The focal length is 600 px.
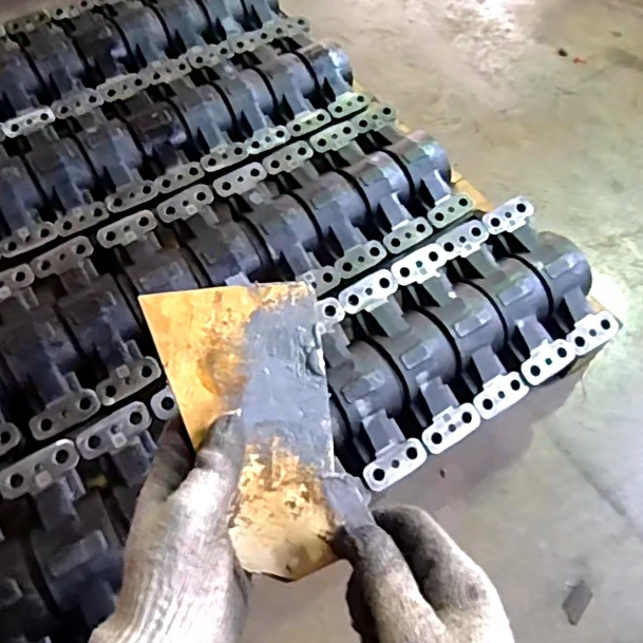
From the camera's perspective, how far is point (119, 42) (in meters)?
1.080

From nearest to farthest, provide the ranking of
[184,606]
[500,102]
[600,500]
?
[184,606], [600,500], [500,102]

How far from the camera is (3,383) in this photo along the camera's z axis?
0.717 metres

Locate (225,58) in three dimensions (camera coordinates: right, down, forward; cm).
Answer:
(-17.1, -46.8, 103.9)

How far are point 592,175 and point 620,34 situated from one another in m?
0.458

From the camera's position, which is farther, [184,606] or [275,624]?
[275,624]

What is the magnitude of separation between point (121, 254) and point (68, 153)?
8.90 inches

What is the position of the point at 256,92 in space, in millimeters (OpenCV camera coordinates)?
(-110, -383, 983)

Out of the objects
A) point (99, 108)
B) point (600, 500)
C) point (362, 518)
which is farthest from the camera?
point (99, 108)

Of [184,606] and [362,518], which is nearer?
[184,606]

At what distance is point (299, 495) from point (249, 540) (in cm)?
3.9

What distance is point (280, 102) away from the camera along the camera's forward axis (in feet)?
3.346

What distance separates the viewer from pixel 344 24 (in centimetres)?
139.6

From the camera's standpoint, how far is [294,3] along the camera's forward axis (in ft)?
4.730

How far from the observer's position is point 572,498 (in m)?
0.848

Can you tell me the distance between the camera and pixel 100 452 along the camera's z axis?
651mm

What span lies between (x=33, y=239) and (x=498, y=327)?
2.215 ft

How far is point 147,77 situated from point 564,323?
0.778 m

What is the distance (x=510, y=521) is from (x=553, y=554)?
6.3 centimetres

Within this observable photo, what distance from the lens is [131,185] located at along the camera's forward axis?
3.043 feet

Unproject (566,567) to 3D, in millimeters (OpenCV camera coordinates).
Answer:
(311, 312, 799)

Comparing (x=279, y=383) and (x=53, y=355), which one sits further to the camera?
(x=53, y=355)

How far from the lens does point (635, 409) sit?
920 mm
